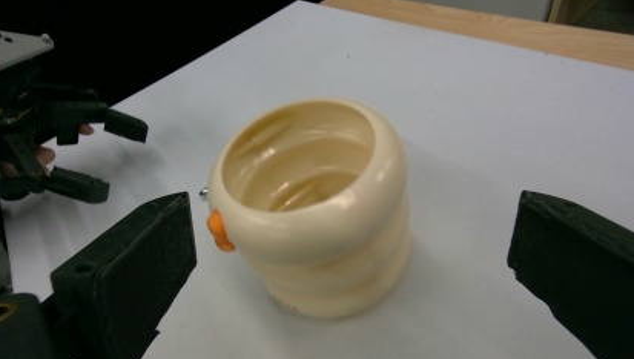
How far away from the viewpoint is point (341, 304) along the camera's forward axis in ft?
0.594

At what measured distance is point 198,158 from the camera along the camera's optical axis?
34.3 cm

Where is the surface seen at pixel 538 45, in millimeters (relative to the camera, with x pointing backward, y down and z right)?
(-371, -151, 249)

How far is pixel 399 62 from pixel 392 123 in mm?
106

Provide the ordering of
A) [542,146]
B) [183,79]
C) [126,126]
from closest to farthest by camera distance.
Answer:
[542,146] → [126,126] → [183,79]

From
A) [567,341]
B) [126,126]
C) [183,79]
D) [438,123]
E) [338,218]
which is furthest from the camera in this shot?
[183,79]

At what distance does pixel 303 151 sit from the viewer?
0.213 metres

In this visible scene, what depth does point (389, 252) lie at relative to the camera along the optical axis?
164 mm

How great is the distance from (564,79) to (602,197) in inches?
5.30

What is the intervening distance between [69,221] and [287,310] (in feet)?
0.824

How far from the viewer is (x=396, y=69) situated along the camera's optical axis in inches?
14.46

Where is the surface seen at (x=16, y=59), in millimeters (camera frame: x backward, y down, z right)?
(-258, -93, -231)

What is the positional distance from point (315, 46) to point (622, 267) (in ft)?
1.430

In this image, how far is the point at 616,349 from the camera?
0.065 meters

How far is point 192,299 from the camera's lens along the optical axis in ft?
0.767

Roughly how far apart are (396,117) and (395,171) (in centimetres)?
17.9

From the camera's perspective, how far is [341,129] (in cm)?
19.6

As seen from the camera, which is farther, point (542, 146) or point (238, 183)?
point (542, 146)

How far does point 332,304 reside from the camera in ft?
0.591

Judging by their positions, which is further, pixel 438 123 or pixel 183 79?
pixel 183 79

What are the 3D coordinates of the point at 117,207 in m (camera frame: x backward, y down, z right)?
(-0.321, 0.027, -0.192)

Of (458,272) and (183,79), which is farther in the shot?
(183,79)

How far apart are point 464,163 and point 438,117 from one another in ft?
0.199
